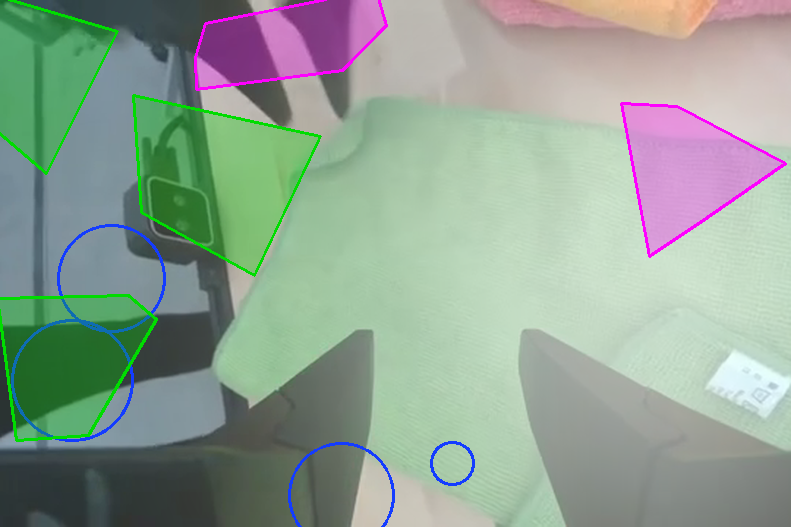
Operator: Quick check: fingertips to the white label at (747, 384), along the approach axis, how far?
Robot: 5.4 centimeters
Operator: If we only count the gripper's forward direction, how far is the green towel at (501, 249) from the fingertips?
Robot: 12.7 centimeters
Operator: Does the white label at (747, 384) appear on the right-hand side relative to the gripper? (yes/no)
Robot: yes
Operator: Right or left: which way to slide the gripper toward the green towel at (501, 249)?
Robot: right
